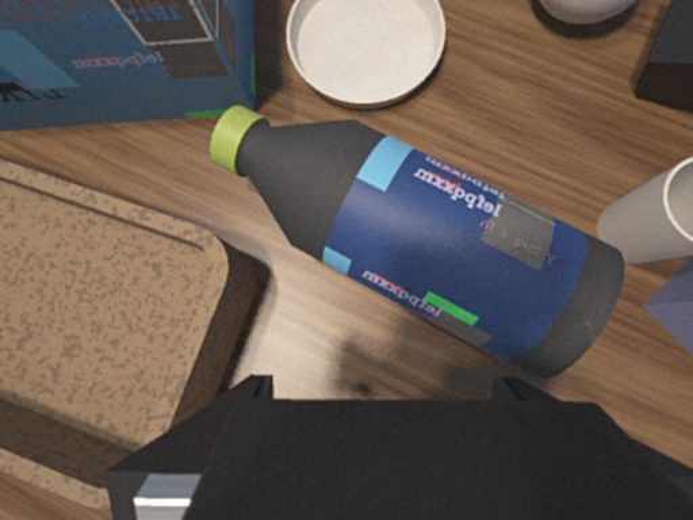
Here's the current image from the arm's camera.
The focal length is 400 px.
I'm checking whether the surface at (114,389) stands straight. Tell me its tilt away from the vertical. 90 degrees
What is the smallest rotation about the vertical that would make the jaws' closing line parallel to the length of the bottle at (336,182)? 28 degrees
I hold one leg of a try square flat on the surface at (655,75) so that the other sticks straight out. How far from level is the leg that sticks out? 0 degrees
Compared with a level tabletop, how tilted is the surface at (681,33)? 26 degrees
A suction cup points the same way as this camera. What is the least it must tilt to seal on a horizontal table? 10 degrees
